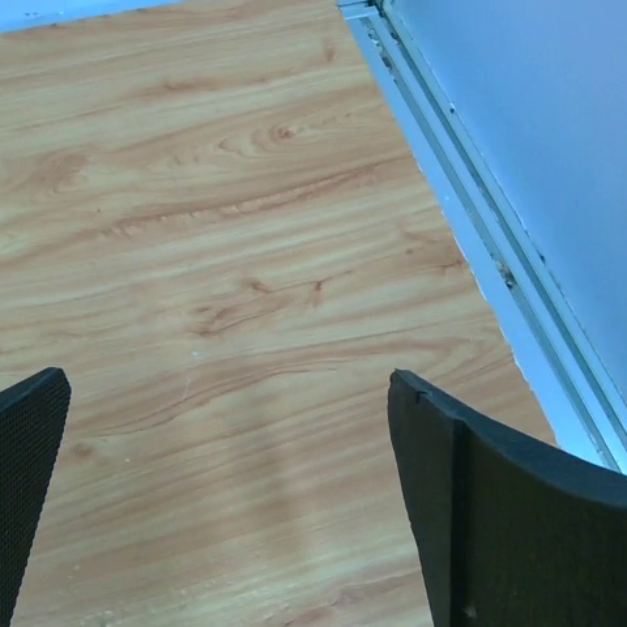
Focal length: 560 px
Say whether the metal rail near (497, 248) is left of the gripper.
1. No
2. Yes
1.
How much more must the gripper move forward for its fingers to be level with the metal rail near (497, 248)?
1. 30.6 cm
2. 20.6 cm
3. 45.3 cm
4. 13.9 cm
2.
